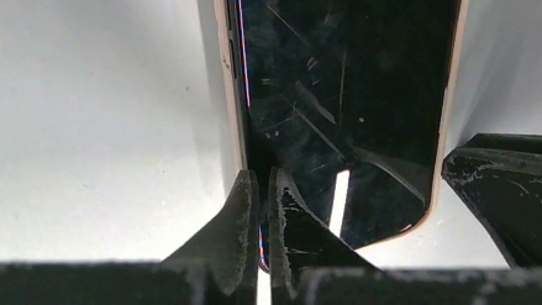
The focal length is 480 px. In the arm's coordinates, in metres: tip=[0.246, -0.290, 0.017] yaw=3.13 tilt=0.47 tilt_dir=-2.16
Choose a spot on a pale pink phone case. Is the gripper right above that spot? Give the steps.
Pale pink phone case: at (466, 8)
Spot straight below the gripper: (253, 150)
Error right in the picture ≈ 0.068 m
Error up in the picture ≈ 0.045 m
Picture right, in the arm's axes = (cos(yaw), sin(yaw)) = (cos(3.13), sin(3.13)) = (-1.000, 0.012)
Picture up, in the arm's axes = (-sin(yaw), cos(yaw)) = (-0.012, -1.000)
Move = error right * picture right + error up * picture up = 0.068 * (-1.000, 0.012) + 0.045 * (-0.012, -1.000) = (-0.069, -0.044) m
Goal = tip + move = (0.246, -0.290) + (-0.069, -0.044) = (0.177, -0.334) m
Length of the move = sqrt((-0.069)^2 + (-0.044)^2) = 0.082 m
Lined up (within 0.02 m)? 0.082 >= 0.02, so no
